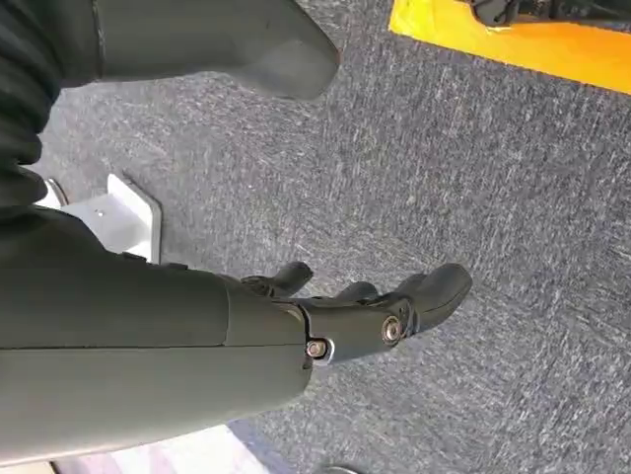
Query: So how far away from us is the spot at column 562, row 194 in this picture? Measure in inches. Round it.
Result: About 22in.
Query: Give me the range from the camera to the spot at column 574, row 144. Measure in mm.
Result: It's 533mm away.
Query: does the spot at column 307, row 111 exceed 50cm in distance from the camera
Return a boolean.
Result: True
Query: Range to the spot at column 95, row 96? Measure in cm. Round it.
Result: Depth: 145cm.
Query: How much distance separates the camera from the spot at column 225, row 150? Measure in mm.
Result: It's 1036mm away.
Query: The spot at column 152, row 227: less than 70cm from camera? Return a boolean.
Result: False
